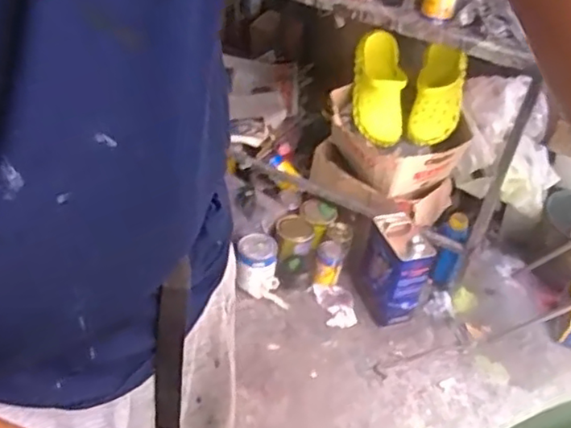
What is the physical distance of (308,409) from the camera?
1.416 m

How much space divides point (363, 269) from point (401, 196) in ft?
0.733

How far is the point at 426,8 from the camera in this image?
1.381 meters

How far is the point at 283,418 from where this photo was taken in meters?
1.394

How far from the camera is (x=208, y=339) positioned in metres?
0.591

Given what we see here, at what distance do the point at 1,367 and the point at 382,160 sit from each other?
1.281 m

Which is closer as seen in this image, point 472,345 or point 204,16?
point 204,16

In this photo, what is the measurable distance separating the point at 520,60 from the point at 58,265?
3.882 ft

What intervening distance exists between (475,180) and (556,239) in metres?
0.278

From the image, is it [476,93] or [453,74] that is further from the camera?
[476,93]

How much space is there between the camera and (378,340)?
1.606m

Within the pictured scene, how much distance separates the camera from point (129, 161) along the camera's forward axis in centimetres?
32.9

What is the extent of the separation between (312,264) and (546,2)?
4.623 ft

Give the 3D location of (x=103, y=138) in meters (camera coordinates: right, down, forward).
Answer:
(-0.090, -0.037, 0.307)

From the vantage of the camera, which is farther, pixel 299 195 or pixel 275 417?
pixel 299 195

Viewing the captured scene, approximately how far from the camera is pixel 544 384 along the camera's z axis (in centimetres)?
153.8

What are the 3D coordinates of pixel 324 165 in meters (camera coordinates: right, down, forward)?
(0.115, -0.141, 1.786)

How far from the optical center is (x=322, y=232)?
1740 mm

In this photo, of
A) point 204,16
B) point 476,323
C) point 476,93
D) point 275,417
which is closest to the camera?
point 204,16

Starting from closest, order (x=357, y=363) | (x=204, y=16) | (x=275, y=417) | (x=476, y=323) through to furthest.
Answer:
(x=204, y=16) → (x=275, y=417) → (x=357, y=363) → (x=476, y=323)

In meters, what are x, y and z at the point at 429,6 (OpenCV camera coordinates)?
(0.324, -0.466, 1.376)

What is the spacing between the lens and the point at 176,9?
10.99 inches

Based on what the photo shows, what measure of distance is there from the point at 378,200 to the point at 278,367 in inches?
20.08
